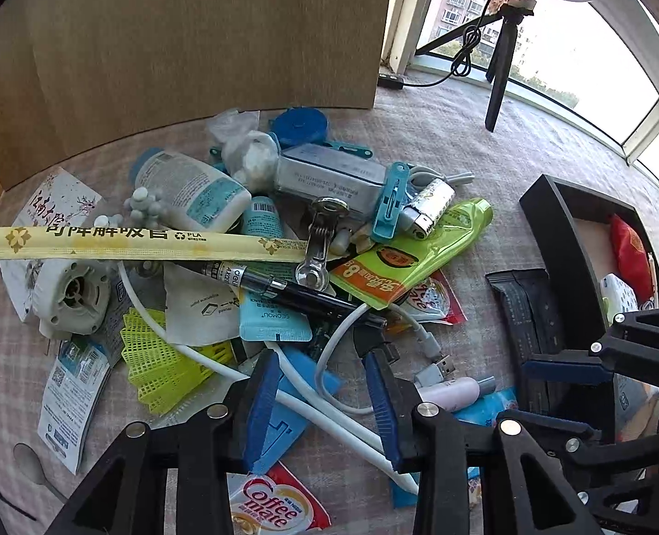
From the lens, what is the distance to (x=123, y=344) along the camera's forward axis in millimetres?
142

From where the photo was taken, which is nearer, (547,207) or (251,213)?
(251,213)

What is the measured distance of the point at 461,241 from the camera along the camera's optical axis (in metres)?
0.17

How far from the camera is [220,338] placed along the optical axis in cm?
13.3

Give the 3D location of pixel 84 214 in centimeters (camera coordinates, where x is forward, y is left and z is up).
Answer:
(15.0, 18.4, 4.3)

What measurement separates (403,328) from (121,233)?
0.16m

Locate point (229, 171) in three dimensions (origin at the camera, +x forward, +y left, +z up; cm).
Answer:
(18.5, 7.1, 7.0)

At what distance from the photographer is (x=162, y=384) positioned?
0.12 m

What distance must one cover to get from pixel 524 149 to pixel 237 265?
397mm

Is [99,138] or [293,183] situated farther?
[99,138]

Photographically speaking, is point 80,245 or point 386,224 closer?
point 80,245

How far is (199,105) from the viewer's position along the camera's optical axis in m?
0.23

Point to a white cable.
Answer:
(327,412)

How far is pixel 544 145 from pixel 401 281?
16.35 inches

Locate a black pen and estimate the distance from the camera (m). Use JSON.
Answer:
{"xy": [281, 288], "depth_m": 0.133}

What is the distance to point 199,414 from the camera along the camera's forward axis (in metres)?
0.07

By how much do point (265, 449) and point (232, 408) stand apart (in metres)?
0.08

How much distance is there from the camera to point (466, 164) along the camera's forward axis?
25.9 cm

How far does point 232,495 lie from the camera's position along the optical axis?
4.70 inches
